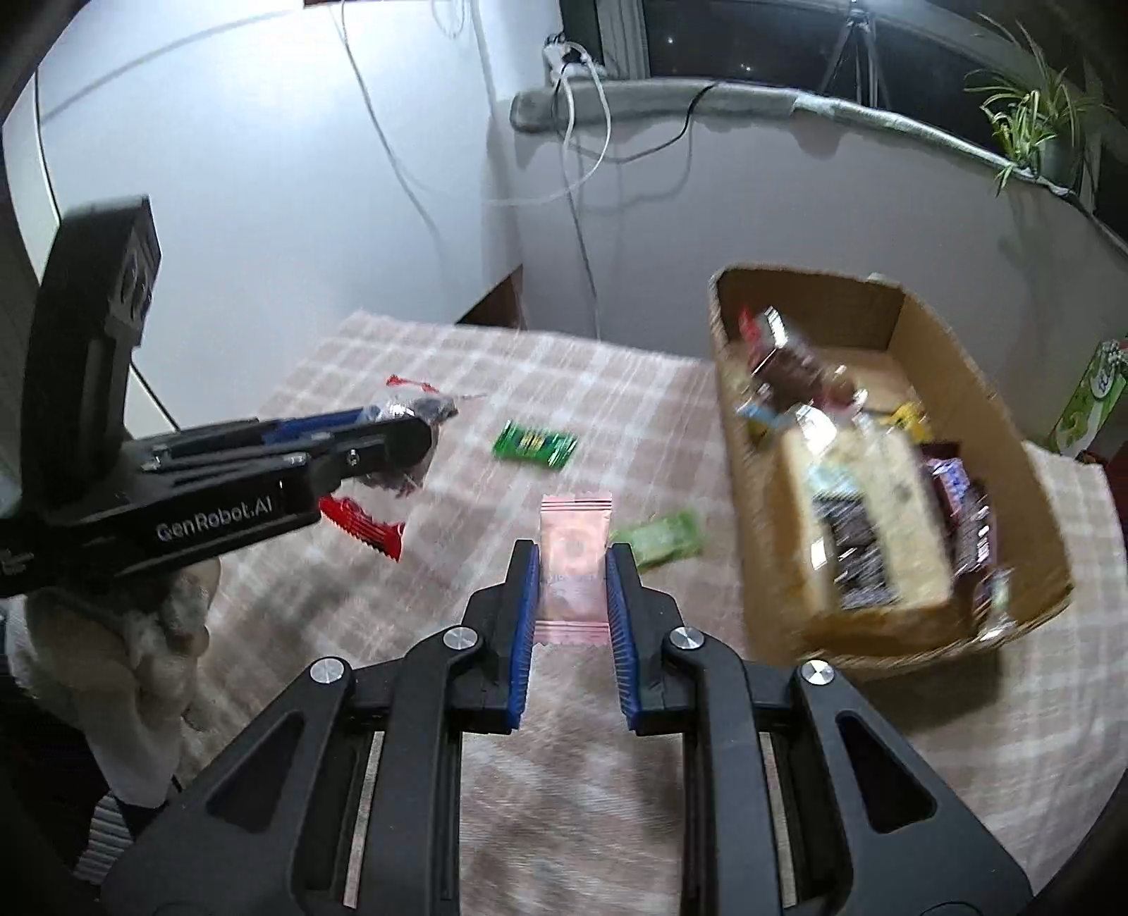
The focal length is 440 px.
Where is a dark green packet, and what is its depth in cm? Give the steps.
Position in the image: (519, 443)
Edges: (498, 438), (571, 453)
Size in pixels = √((571 − 498)² + (453 − 438)²) = 75 px
Physical size ≈ 4.6 cm
Distance = focal length × physical size ÷ size in pixels = 440 × 4.6 ÷ 75 = 27.0 cm
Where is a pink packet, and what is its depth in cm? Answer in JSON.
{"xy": [573, 520], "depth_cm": 12.8}
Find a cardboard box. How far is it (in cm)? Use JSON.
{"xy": [879, 329], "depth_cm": 26.5}
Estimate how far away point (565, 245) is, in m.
0.690
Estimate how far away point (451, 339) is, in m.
0.355
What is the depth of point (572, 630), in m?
0.112
